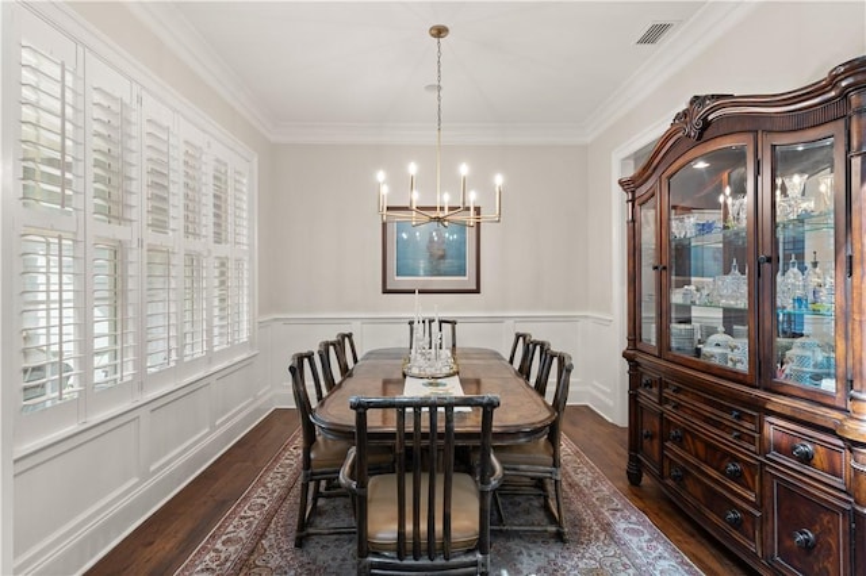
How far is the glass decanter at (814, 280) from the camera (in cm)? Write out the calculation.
Endpoints: (813, 250), (819, 303)
Real size ≈ 20.5 cm
Size in pixels = sqrt((819 - 813)^2 + (303 - 250)^2) = 53 px
Focal length ≈ 450 px
Distance = focal length * real size / size in pixels = 450 * 20.5 / 53 = 174.1 cm
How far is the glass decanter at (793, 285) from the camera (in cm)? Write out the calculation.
Endpoints: (793, 254), (796, 310)
Real size ≈ 22.8 cm
Size in pixels = sqrt((796 - 793)^2 + (310 - 254)^2) = 56 px
Distance = focal length * real size / size in pixels = 450 * 22.8 / 56 = 183.2 cm
